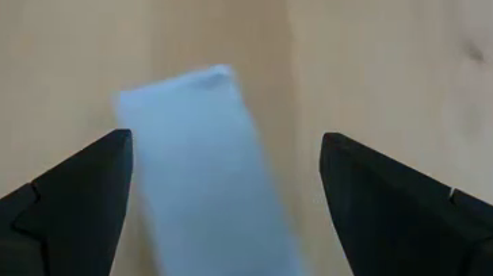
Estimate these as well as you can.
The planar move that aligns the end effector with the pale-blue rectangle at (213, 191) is 0.3 centimetres left and 1.3 centimetres down.
